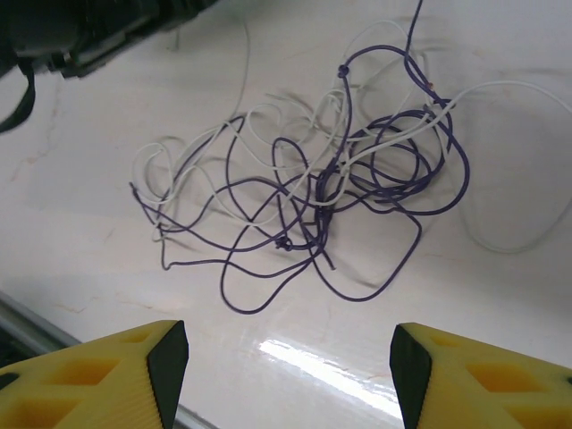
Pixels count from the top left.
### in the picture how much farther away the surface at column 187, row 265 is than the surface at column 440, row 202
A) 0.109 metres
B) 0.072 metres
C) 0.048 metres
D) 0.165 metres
B

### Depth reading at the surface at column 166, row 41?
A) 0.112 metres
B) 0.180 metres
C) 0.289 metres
C

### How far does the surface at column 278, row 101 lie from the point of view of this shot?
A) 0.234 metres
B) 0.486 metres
A

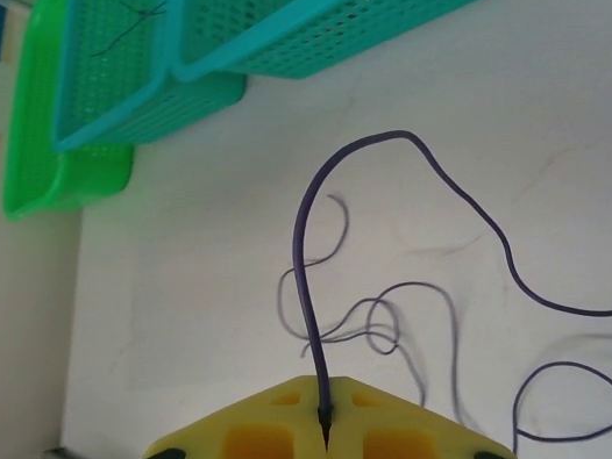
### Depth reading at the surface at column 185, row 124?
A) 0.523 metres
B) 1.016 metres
A

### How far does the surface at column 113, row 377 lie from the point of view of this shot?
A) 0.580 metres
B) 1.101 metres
A

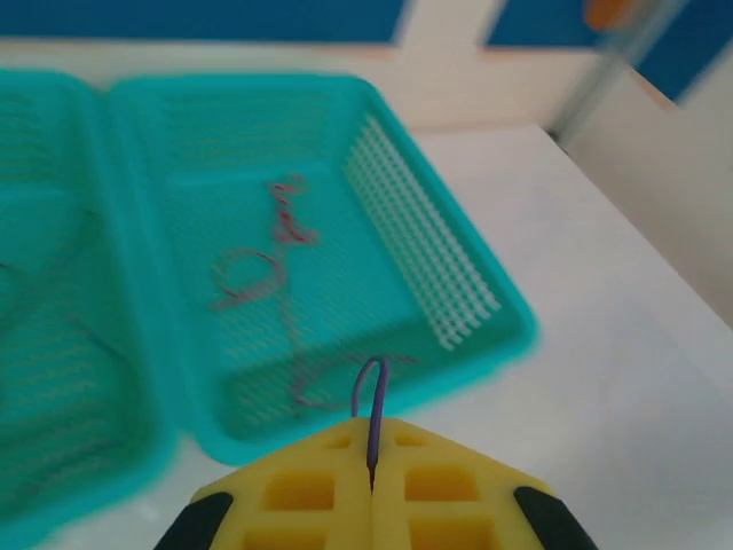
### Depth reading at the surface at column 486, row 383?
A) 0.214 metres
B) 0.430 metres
B

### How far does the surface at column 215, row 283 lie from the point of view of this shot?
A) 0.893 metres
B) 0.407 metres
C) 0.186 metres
B

